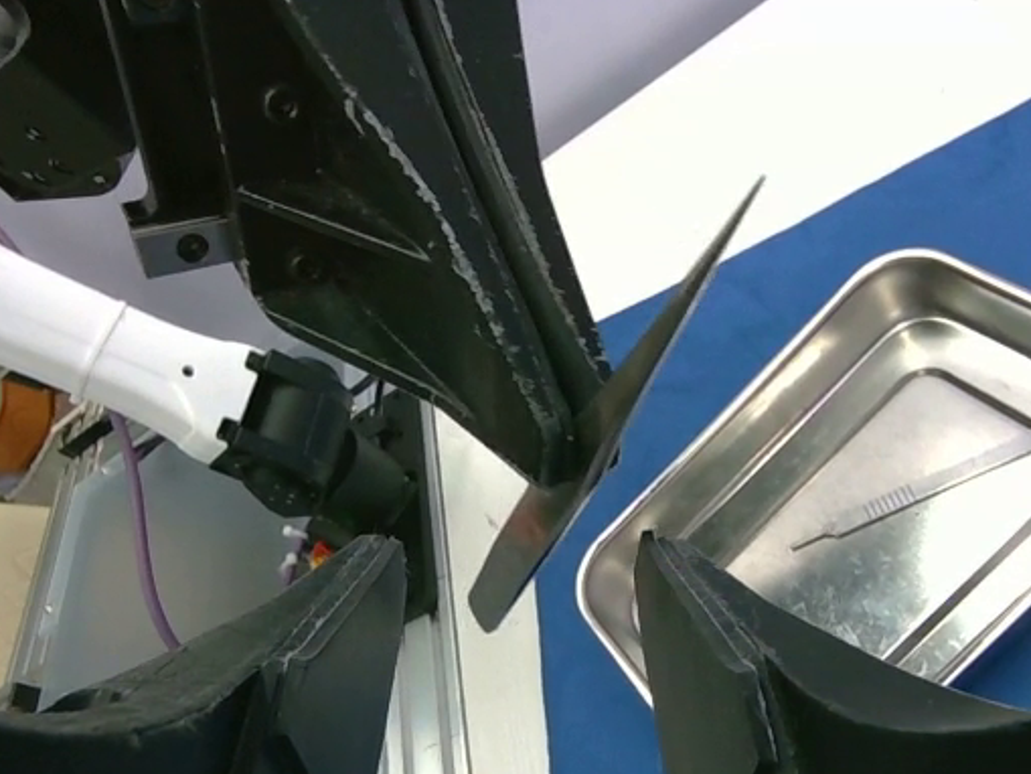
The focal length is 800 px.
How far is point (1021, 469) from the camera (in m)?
0.342
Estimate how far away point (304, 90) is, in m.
0.136
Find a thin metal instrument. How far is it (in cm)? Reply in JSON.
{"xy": [900, 499], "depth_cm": 36.6}
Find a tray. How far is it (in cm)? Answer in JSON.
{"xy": [932, 361], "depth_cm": 38.8}
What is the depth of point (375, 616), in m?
0.126
